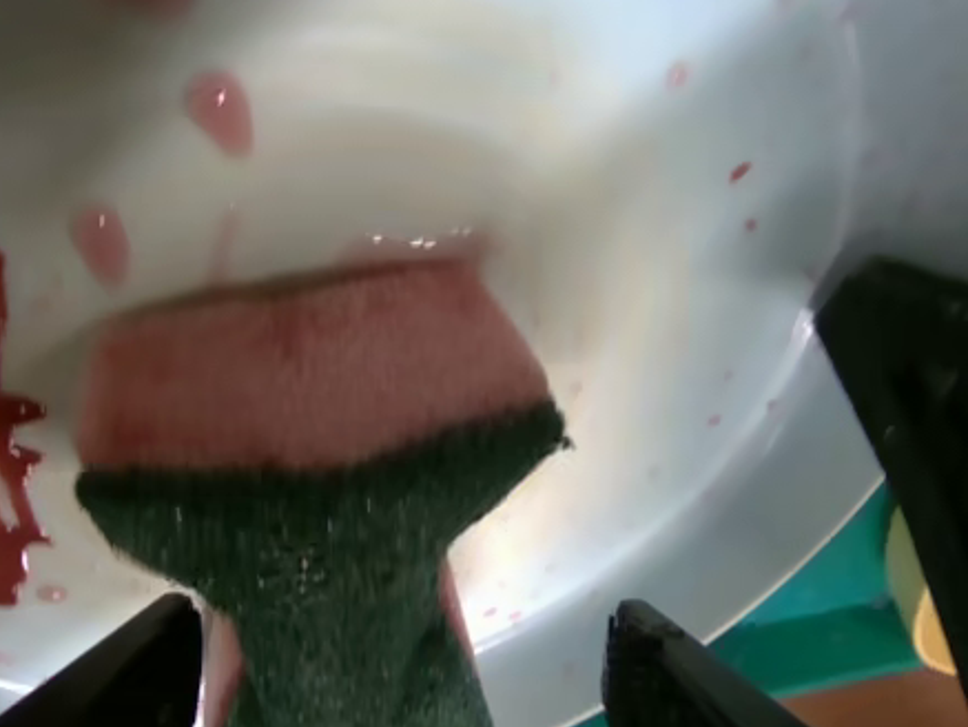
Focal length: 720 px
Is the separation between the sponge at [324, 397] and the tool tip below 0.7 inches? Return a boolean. False
